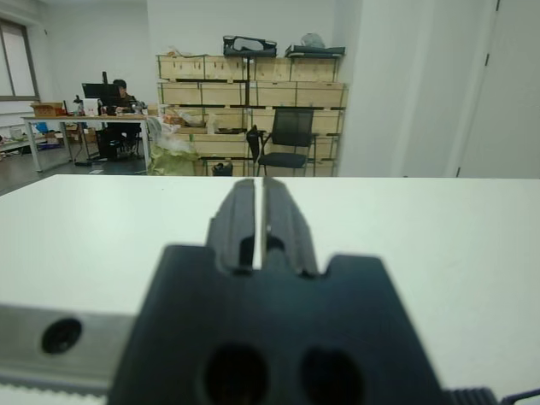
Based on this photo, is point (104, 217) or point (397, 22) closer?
point (104, 217)

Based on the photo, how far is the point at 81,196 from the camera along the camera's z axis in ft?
1.392

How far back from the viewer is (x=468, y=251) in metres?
0.317

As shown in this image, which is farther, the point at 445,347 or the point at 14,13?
the point at 14,13

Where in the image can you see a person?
[122,85]

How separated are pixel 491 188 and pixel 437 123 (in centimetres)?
195.9

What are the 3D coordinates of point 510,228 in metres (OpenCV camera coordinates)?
(0.338, 0.037, 0.366)

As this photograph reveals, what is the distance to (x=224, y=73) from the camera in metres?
2.145

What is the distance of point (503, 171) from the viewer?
172.1 cm

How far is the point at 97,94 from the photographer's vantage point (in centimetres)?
247.2

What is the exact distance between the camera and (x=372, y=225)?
366 millimetres

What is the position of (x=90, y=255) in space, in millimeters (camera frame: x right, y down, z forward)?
(-209, 61, 281)

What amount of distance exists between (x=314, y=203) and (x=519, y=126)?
193.7cm

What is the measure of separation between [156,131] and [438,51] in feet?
7.121

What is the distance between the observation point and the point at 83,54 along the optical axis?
128.67 inches

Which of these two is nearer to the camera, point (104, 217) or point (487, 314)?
point (487, 314)

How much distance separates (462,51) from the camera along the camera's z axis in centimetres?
188.5

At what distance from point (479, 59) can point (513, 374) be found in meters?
2.501
